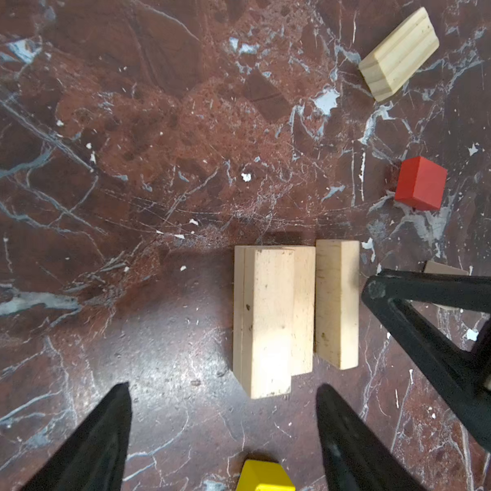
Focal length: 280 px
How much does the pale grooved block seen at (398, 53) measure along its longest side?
Approx. 2.5 inches

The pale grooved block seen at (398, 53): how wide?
Approx. 1.3 inches

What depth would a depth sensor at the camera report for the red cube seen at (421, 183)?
Approx. 7.9 inches

